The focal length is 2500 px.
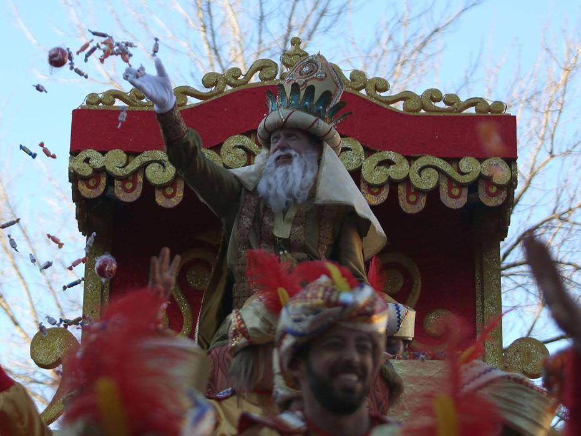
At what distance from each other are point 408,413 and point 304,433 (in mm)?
2756

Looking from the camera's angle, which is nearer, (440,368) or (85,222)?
(440,368)

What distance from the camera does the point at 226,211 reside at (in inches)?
472

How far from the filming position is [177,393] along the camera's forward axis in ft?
20.8

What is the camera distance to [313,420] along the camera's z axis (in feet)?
24.2

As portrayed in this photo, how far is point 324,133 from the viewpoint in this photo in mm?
12182

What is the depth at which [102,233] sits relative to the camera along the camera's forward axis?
14.4m

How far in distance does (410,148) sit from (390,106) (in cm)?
49

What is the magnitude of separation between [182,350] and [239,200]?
5.25 metres

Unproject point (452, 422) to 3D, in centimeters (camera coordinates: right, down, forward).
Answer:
(41, 52, 636)

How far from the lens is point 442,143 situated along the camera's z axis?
14059 mm

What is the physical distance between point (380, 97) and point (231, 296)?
2.89 m

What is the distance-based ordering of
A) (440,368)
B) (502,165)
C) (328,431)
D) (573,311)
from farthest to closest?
(502,165)
(440,368)
(328,431)
(573,311)

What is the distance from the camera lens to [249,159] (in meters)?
14.1

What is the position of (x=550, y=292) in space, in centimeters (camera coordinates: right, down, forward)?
(55, 16, 527)

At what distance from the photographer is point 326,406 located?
7318 mm

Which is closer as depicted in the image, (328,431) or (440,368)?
(328,431)

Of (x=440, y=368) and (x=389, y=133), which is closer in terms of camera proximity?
(x=440, y=368)

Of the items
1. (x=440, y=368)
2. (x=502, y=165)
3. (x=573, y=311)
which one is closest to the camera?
(x=573, y=311)

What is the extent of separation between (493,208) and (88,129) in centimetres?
235

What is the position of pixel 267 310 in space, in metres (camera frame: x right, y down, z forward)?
(-0.09, 0.36, 9.57)

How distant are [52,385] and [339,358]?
1.80 metres

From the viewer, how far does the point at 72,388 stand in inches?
272
